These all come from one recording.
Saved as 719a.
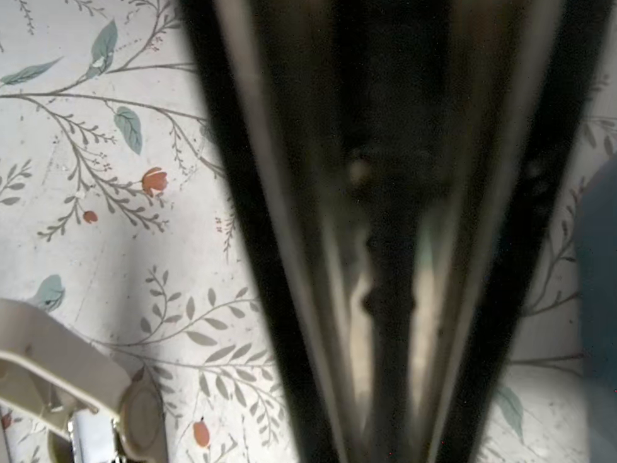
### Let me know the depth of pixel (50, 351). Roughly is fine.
14 centimetres.

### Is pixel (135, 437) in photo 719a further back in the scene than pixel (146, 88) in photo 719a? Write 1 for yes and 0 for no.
0

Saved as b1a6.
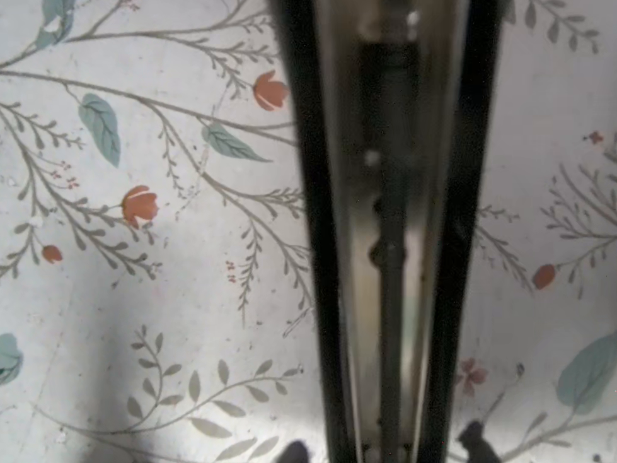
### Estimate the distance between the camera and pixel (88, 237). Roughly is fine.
15 centimetres.

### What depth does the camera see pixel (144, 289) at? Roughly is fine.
15 centimetres.

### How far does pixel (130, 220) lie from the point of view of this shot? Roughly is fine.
15 centimetres.

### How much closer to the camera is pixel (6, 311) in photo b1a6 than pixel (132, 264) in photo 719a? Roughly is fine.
5 centimetres.

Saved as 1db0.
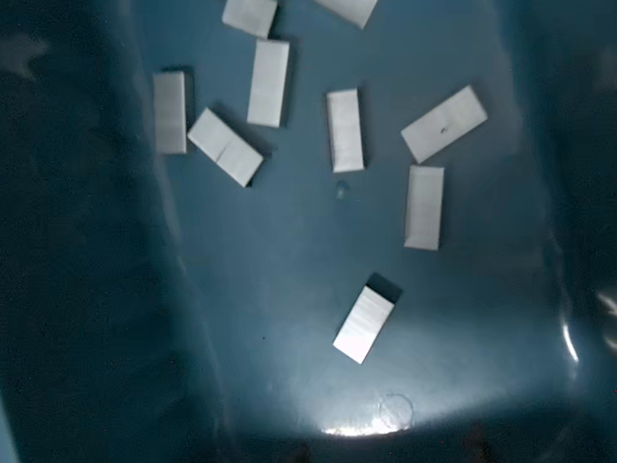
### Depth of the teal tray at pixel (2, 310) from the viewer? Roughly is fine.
12 centimetres.

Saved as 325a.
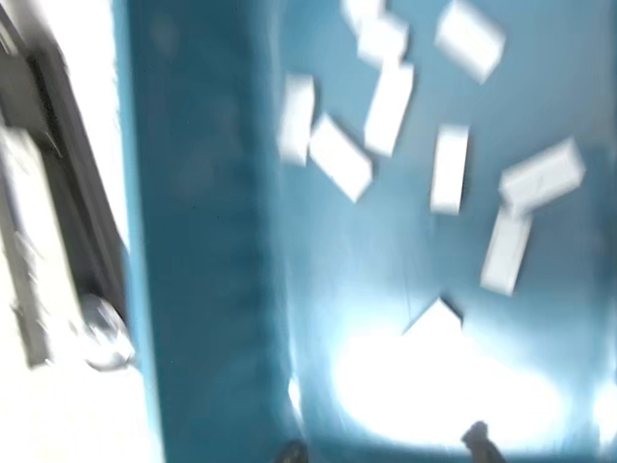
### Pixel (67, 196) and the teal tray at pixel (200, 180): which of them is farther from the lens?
Pixel (67, 196).

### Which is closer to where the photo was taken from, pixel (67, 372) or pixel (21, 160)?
Pixel (21, 160).

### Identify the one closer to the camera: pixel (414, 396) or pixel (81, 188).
Pixel (414, 396).

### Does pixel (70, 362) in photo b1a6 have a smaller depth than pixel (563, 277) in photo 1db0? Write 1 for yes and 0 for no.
0

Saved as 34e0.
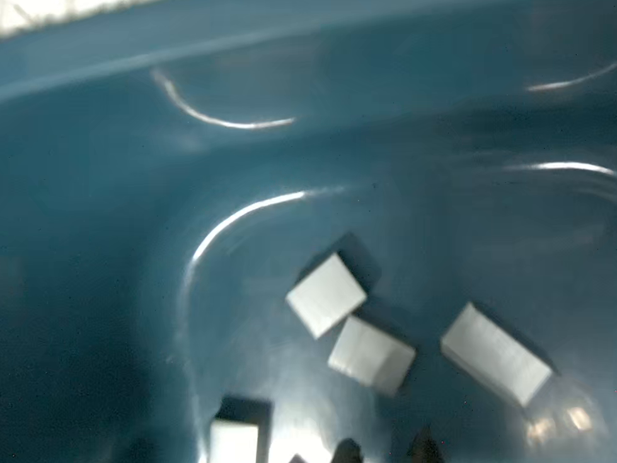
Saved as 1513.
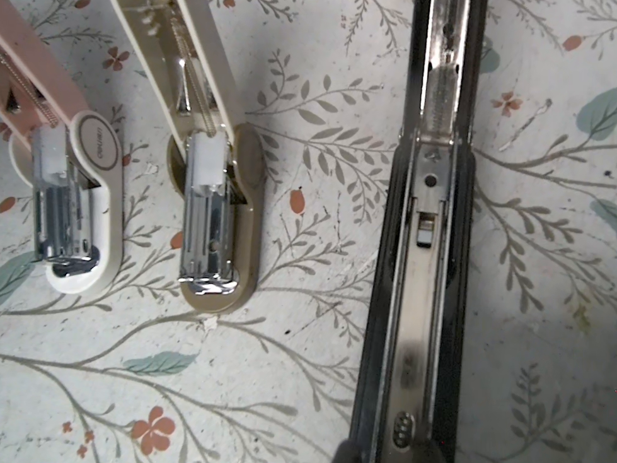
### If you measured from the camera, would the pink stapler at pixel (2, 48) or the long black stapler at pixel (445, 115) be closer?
The long black stapler.

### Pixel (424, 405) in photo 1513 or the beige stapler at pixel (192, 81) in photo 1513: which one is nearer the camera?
Pixel (424, 405) in photo 1513.

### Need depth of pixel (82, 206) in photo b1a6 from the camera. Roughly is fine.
15 centimetres.

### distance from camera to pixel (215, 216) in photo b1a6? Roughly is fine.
14 centimetres.

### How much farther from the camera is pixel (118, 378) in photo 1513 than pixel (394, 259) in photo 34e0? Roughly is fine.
8 centimetres.

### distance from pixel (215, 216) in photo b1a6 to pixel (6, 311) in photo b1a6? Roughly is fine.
7 centimetres.

